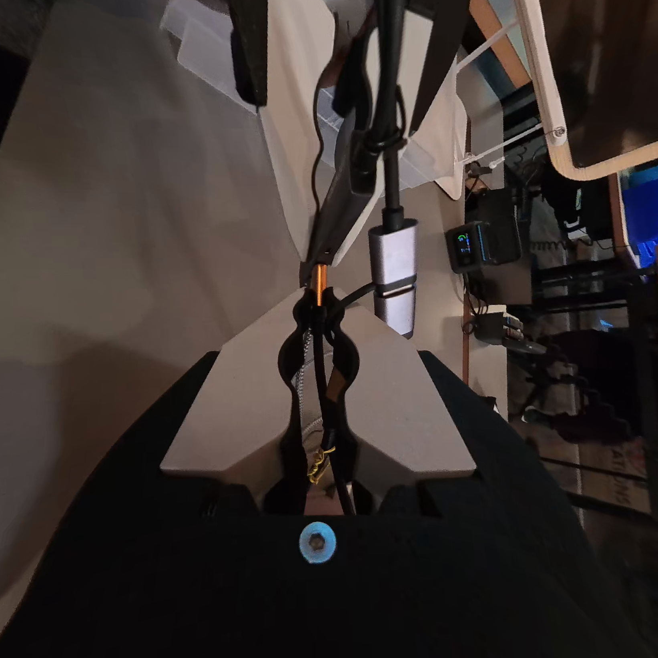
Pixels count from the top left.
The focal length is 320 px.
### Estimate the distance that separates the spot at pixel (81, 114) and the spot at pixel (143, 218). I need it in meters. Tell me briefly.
They're about 0.078 m apart.

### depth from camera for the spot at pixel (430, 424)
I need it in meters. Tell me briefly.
Depth: 0.075 m.

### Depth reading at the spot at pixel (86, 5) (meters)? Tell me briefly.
Around 0.224 m.

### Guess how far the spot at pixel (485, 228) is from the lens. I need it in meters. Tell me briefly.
About 0.526 m from the camera.

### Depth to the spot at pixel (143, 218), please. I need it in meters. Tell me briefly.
I'd estimate 0.241 m.

